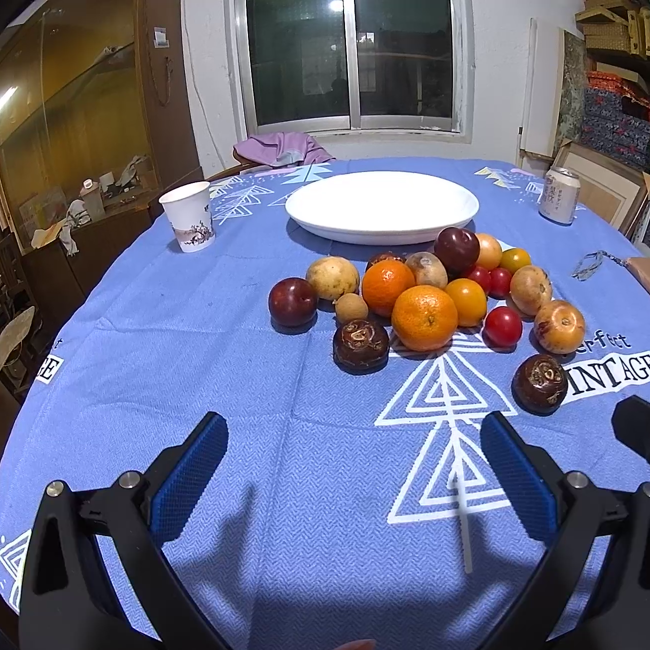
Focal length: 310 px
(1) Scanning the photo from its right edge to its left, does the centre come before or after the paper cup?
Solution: before
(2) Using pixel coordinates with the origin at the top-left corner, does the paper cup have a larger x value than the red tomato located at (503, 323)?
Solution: no
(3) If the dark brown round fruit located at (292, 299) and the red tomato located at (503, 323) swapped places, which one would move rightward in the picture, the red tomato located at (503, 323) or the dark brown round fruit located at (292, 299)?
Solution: the dark brown round fruit
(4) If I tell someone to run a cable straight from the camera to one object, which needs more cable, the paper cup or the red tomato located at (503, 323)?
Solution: the paper cup
